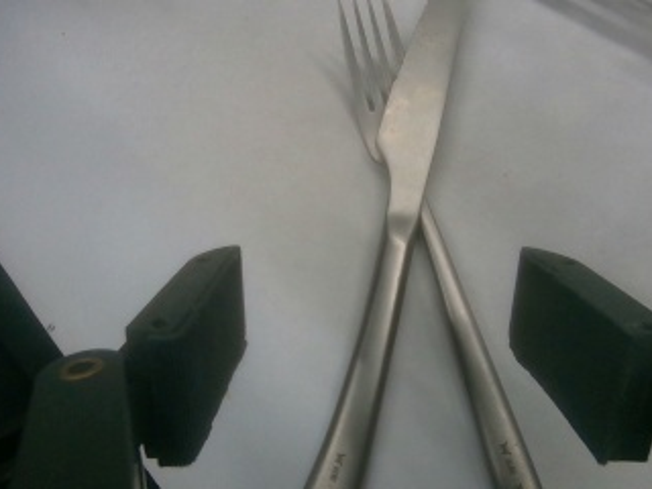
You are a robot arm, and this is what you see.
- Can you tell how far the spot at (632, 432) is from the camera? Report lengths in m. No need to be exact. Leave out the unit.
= 0.07
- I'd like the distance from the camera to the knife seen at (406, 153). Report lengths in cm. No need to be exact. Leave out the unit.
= 15
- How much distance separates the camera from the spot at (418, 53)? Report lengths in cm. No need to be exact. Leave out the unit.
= 16
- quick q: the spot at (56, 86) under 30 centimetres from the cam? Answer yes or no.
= yes
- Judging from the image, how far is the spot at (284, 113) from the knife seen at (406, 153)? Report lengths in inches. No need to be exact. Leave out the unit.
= 2
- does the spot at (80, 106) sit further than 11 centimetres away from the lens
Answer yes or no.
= yes
